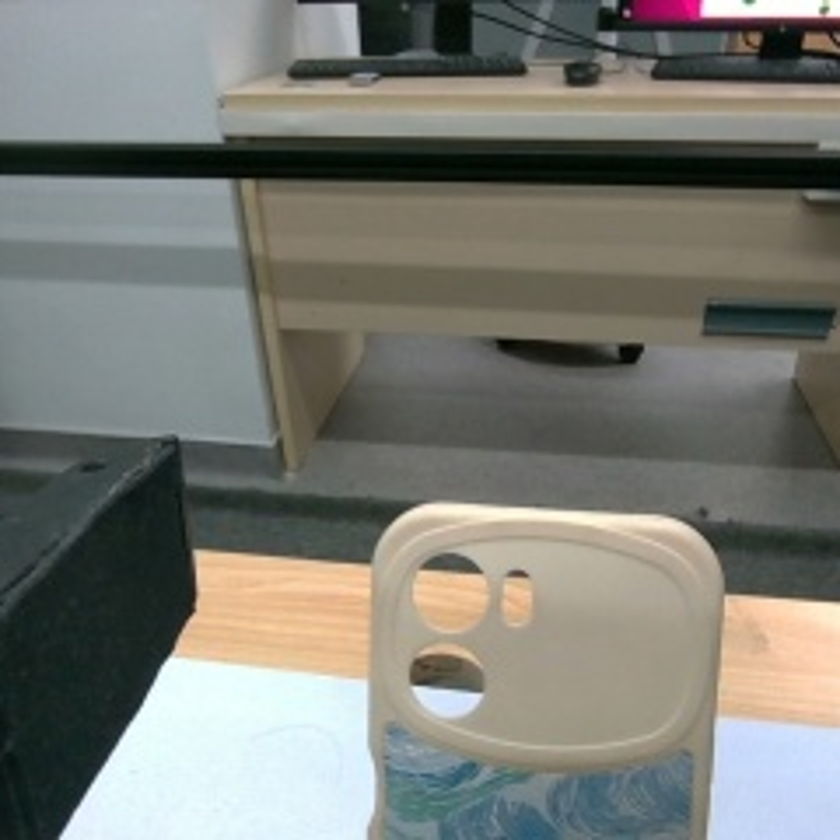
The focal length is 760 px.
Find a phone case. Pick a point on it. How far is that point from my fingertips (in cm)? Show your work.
Where the fingertips would meet: pixel (523, 462), depth ≈ 11.2 cm
Phone case: pixel (547, 673), depth ≈ 17.6 cm
Ahead = object depth - fingertip depth = 17.6 - 11.2 = 6.4 cm
Right of the fingertips ≈ 1.1 cm
Down from the fingertips ≈ 5.3 cm
Straight-line distance = √(ahead² + right² + down²) = √(6.4² + 1.1² + 5.3²) = 8.4 cm
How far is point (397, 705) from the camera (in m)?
0.18
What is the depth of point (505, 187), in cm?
125.6
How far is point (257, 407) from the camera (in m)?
1.54
